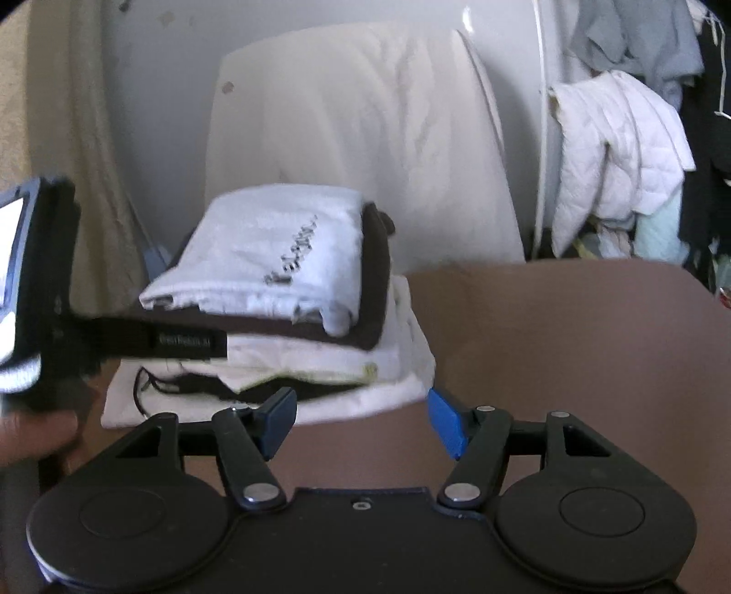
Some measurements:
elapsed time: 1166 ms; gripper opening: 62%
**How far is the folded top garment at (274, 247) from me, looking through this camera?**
About 37.8 cm from the camera.

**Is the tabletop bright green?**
No, it's brown.

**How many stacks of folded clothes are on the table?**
There is one stack of folded clothes on the table.

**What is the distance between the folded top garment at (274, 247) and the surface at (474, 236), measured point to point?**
Somewhere around 60.5 cm.

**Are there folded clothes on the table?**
Yes, folded clothes are stacked on the table.

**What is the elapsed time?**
1166 ms

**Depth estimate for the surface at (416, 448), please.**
Around 39.0 cm.

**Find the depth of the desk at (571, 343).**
Somewhere near 49.6 cm.

